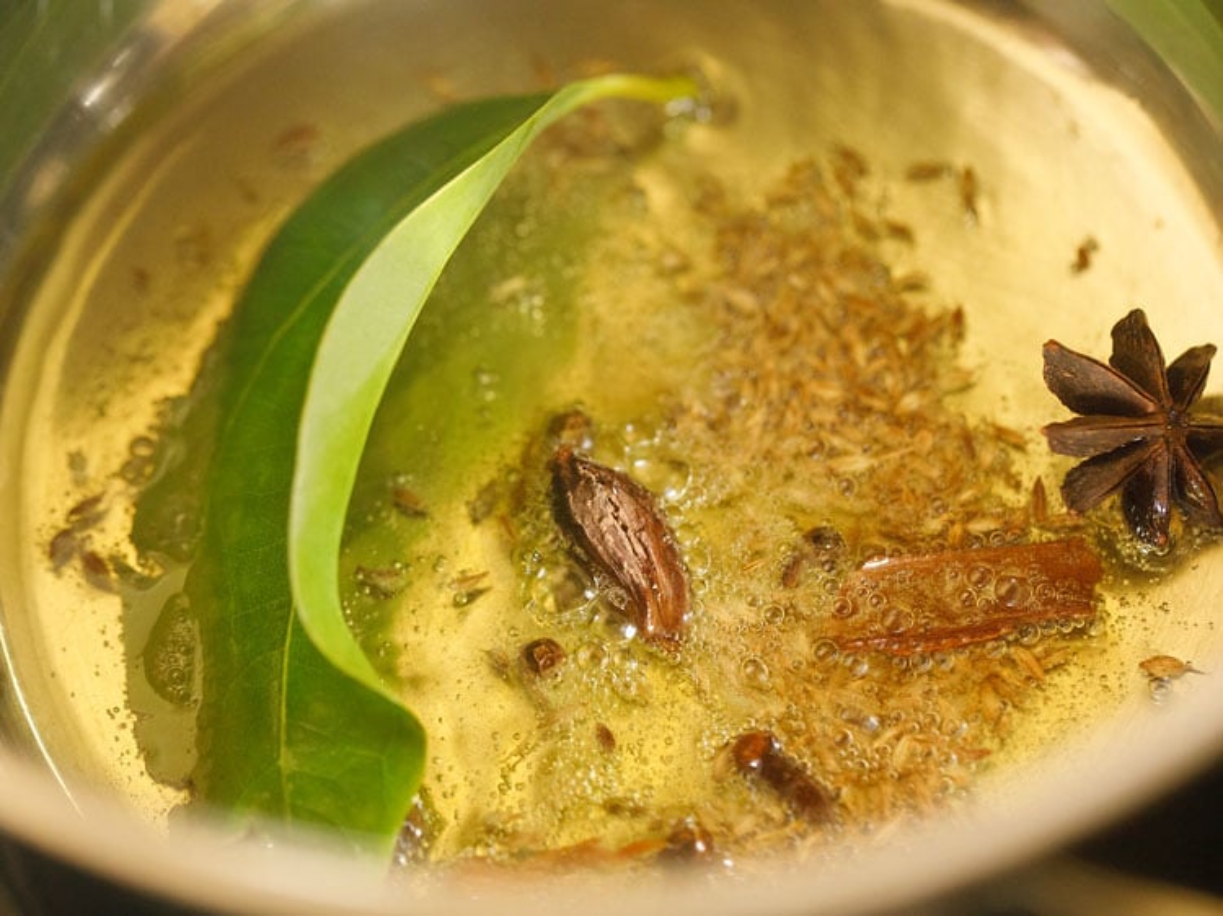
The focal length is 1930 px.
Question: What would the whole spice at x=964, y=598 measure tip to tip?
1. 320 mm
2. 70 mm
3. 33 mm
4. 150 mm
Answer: 3

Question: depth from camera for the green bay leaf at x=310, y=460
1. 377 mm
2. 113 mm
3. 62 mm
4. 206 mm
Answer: 4

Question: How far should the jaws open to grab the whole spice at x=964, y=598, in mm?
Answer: 11 mm

